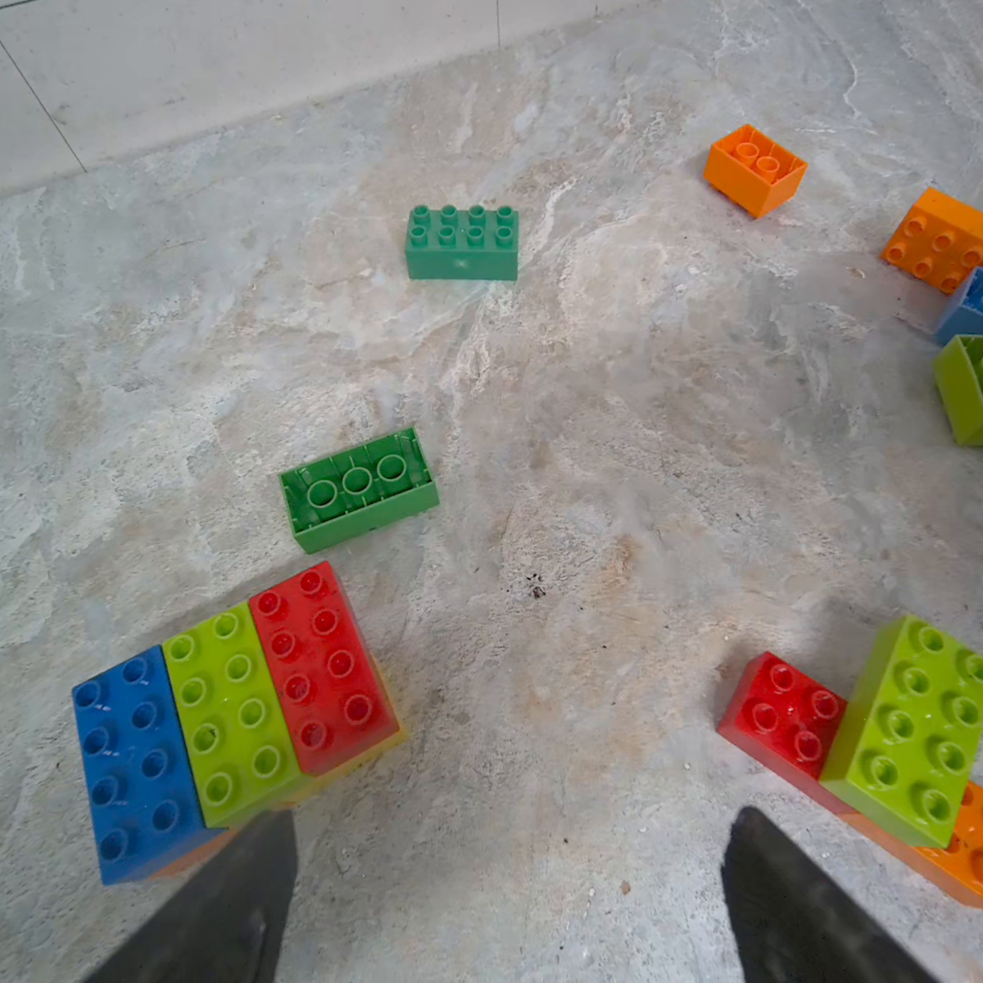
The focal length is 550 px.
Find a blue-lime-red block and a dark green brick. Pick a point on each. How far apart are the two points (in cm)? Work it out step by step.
Blue-lime-red block: pixel (146, 813), depth: about 17.0 cm
Dark green brick: pixel (458, 243), depth: about 30.1 cm
Gap in the image plane: about 24.0 cm
Depth gap = 30.1 - 17.0 = 13.1 cm
Distance = sqrt(gap in the image plane^2 + depth gap^2) = sqrt(24.0^2 + 13.1^2) = 27.3 cm
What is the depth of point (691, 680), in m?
0.221
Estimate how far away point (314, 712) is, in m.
0.183
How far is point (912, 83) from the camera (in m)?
0.383
